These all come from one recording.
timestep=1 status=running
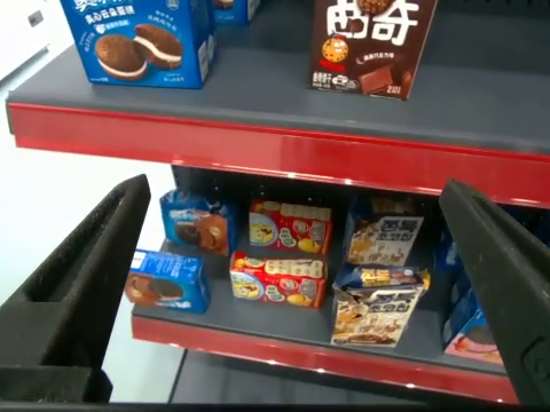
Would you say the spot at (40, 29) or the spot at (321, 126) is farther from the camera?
spot at (40, 29)
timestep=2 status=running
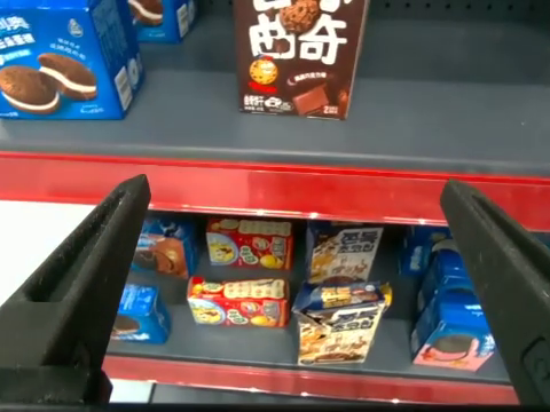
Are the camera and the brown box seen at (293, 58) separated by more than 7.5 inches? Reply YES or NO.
YES
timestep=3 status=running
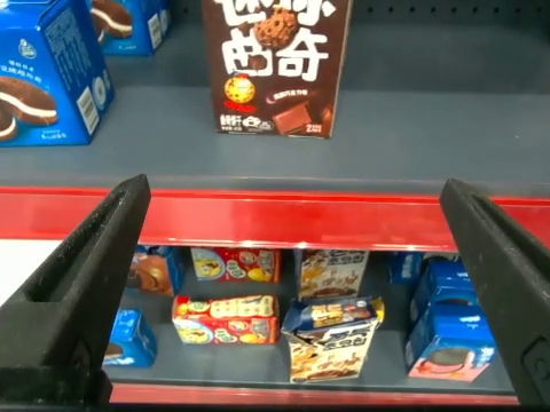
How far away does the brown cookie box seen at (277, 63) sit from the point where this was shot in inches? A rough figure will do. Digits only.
10
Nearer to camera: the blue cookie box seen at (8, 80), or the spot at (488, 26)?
blue cookie box seen at (8, 80)
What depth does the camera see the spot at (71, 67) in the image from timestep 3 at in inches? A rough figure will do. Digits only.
10
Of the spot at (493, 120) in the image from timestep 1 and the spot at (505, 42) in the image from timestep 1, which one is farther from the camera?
spot at (505, 42) in the image from timestep 1
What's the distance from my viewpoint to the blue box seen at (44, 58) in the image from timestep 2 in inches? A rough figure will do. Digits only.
11
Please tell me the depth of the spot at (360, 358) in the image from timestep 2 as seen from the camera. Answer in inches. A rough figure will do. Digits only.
22
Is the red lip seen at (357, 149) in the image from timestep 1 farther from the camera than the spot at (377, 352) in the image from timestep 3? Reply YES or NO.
NO
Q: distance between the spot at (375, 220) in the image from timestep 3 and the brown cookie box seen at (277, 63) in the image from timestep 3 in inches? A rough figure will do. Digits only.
5
